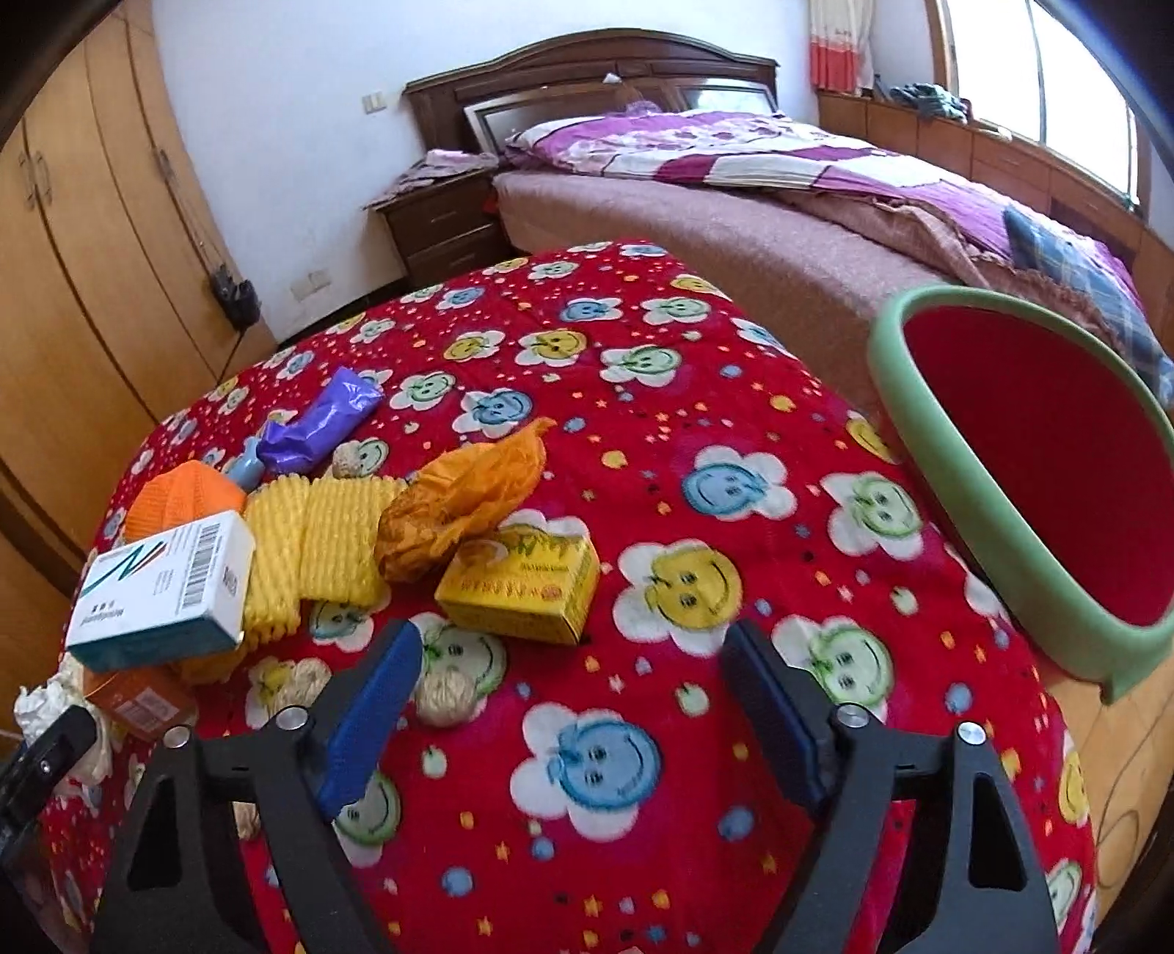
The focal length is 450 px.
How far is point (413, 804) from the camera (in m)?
0.101
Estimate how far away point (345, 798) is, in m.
0.060
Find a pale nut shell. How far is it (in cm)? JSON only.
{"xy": [448, 698], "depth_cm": 11.4}
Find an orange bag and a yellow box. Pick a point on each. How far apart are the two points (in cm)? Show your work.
Orange bag: pixel (463, 507), depth ≈ 13.0 cm
Yellow box: pixel (522, 588), depth ≈ 11.8 cm
Difference across the image ≈ 2.8 cm
Depth difference = 13.0 - 11.8 = 1.2 cm
Straight-line distance = √(difference across the image² + depth difference²) = √(2.8² + 1.2²) = 3.0 cm
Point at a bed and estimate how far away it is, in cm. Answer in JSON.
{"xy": [734, 243], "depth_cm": 62.2}
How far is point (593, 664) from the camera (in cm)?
12.2
